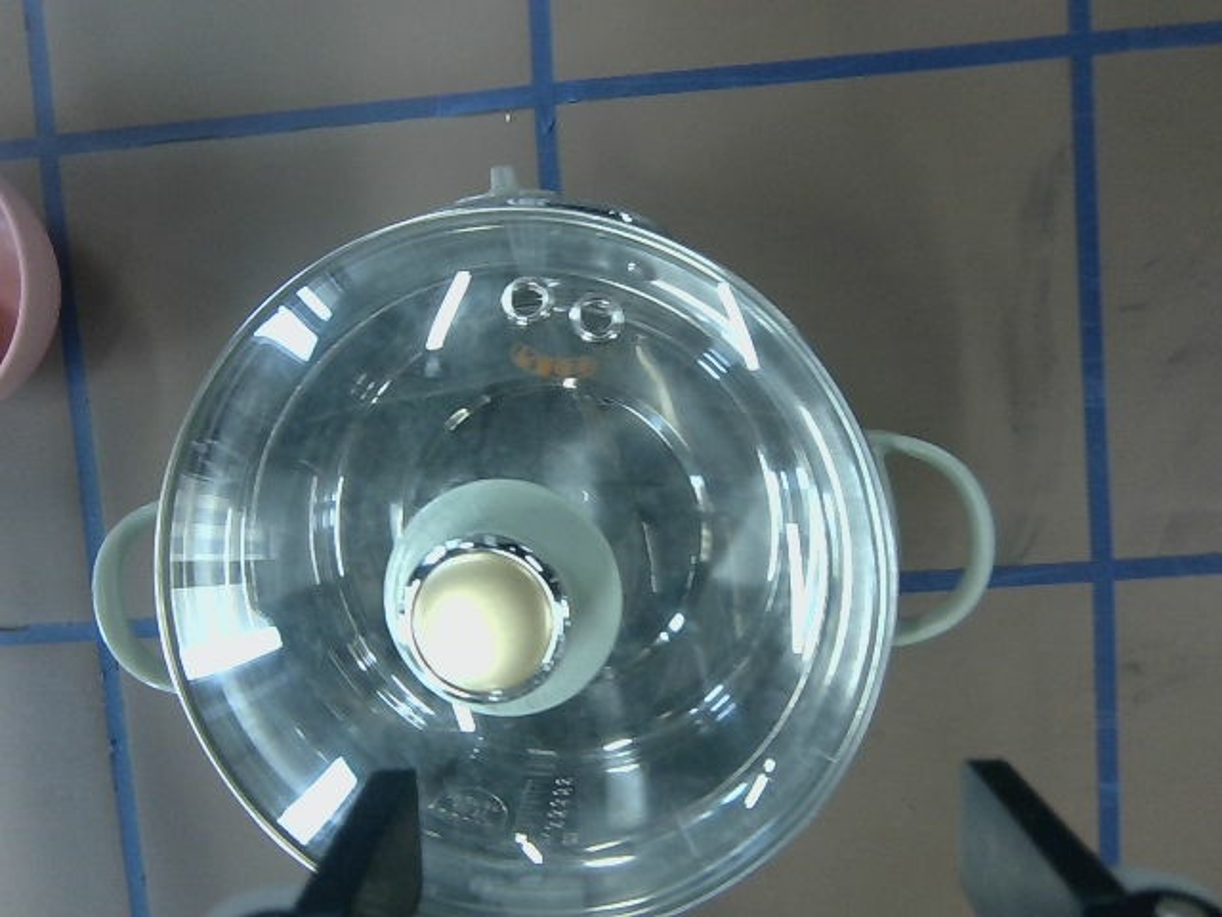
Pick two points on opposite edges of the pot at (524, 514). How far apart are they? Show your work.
Actual span: about 24.5 cm
Edge pixels: (228, 346), (823, 801)
Apparent span = sqrt((823 - 228)^2 + (801 - 346)^2) = 749 px
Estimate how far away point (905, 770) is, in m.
0.422
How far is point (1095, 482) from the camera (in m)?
0.408
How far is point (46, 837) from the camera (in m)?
0.453
